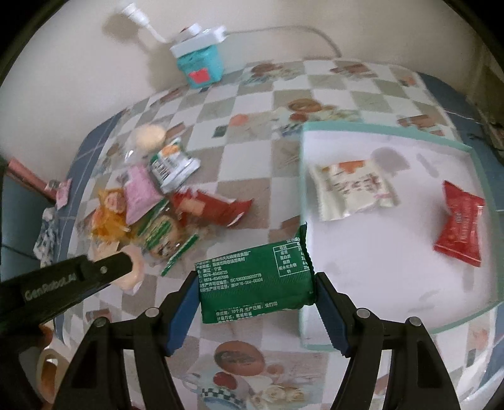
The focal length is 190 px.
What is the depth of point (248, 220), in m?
0.202
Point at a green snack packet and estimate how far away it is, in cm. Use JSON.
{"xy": [263, 279], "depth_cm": 10.3}
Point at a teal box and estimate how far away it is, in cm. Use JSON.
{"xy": [202, 66], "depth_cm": 27.9}
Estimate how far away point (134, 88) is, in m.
0.366
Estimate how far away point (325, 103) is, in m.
0.237
